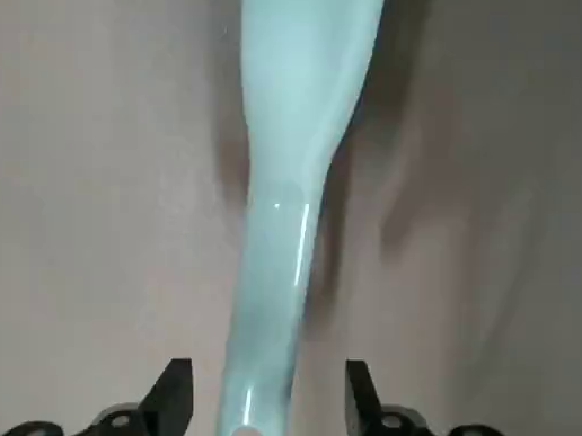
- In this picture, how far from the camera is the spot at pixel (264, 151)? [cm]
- The depth is 13.6 cm.
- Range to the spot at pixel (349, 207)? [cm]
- The camera is 18.5 cm from the spot at pixel (349, 207).
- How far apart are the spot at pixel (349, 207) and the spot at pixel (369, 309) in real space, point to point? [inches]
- Close to 2.1 in.
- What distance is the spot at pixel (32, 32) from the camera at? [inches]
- Approximately 6.7 in.
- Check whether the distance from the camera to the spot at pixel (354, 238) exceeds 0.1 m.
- Yes
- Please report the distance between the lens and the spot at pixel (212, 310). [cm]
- About 21.4 cm.
